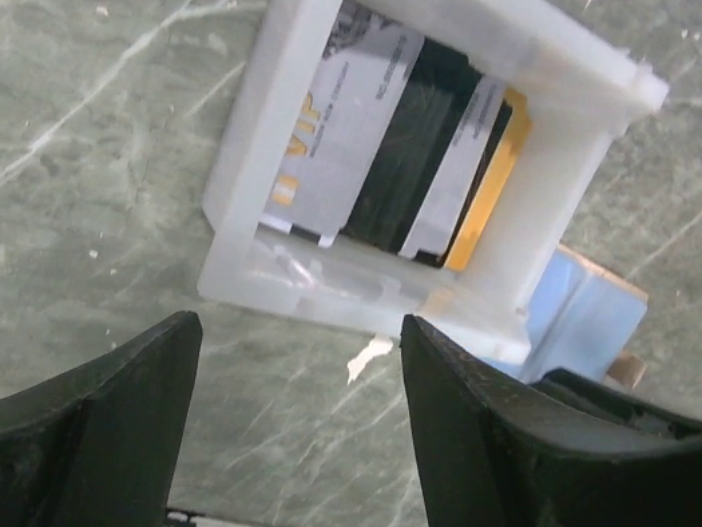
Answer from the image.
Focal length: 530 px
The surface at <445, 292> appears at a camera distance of 24.9 cm.
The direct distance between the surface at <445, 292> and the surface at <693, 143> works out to 20.6 cm.
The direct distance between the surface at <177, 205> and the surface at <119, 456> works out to 14.2 cm.
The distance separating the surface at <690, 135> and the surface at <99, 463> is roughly 36.8 cm.
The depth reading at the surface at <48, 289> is 20.8 cm.
